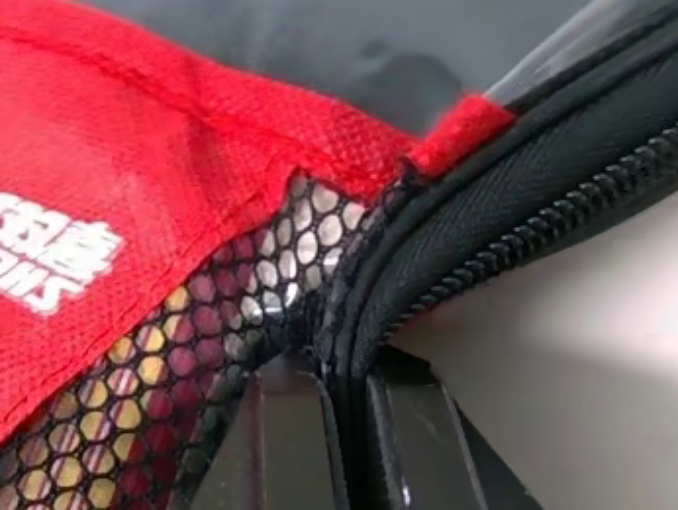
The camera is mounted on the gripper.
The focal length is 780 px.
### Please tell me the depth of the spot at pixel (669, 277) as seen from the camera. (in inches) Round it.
4 inches.

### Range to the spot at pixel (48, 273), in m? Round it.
0.10 metres.

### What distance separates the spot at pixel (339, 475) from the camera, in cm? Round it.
7 centimetres.

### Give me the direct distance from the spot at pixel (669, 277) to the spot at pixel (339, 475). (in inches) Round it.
2 inches.

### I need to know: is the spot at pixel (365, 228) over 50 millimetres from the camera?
Yes.

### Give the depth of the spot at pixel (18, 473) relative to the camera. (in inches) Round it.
4 inches.

